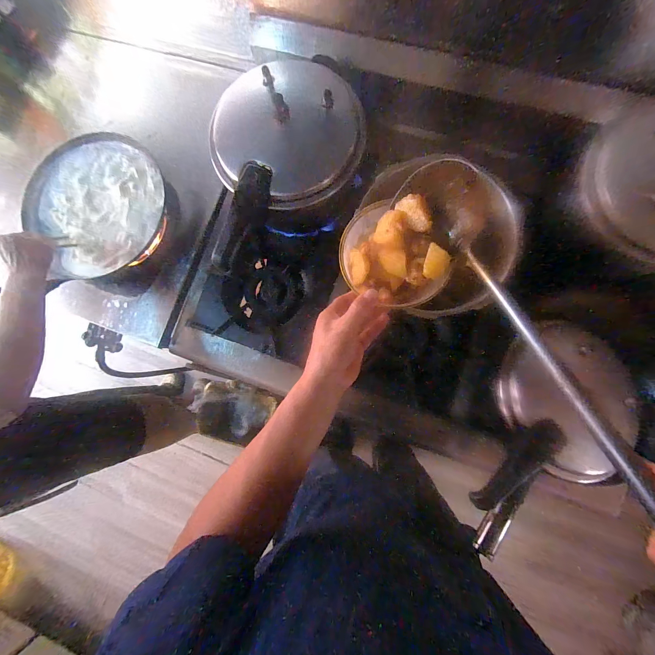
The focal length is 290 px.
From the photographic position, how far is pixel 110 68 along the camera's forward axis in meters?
1.058

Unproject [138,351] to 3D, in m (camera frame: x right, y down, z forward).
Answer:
(-0.896, 0.114, 1.379)

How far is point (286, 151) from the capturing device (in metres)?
0.504

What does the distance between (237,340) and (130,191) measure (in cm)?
43.4

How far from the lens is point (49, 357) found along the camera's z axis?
1.266 metres

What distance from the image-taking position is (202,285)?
2.339 feet

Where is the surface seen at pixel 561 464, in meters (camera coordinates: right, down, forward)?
(0.389, 0.228, 0.481)

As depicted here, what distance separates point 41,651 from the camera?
117.9 cm

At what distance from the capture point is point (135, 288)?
28.53 inches

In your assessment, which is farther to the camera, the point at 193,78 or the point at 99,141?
the point at 193,78

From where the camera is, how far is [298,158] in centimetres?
51.0

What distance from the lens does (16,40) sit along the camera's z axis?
0.835 meters

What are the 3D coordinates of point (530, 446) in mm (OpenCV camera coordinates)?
(348, 204, 498)

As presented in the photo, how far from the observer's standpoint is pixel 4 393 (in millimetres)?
504

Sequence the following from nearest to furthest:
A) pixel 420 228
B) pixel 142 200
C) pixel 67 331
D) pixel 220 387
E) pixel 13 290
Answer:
pixel 420 228 < pixel 13 290 < pixel 142 200 < pixel 220 387 < pixel 67 331

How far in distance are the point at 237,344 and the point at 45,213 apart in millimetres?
593

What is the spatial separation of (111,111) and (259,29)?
2.715 feet

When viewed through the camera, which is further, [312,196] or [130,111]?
[130,111]

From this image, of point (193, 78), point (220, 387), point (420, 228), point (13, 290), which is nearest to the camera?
point (420, 228)

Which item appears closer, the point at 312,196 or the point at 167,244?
the point at 312,196

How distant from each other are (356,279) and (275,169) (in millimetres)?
266

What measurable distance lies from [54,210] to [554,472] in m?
1.183

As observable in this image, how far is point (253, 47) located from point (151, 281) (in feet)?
1.909
